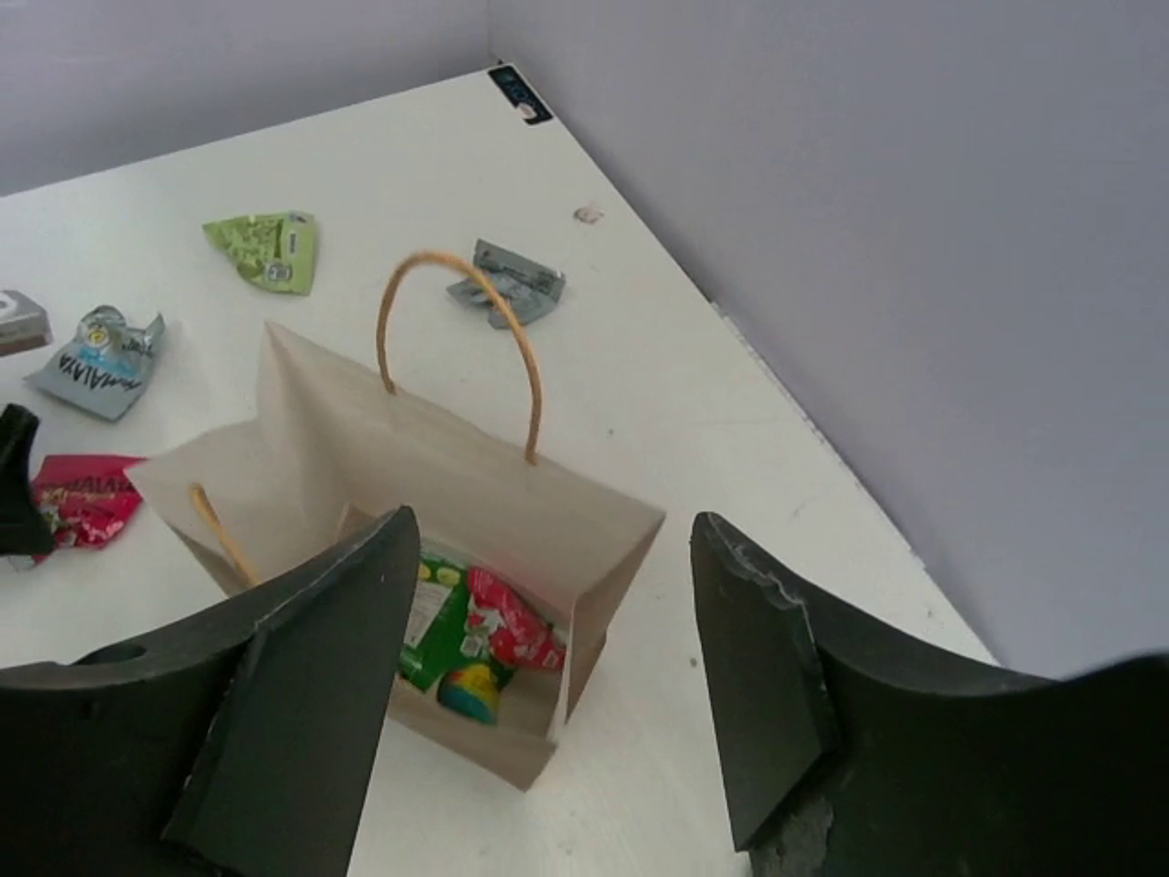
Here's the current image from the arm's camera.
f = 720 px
the bagged green packet at <269, 247> observed depth (cm): 67.5
the bagged green packet at <269, 247> measured width (cm): 8.1
foreground pick, the bagged silvery packet at <99, 373> vs the paper bag: paper bag
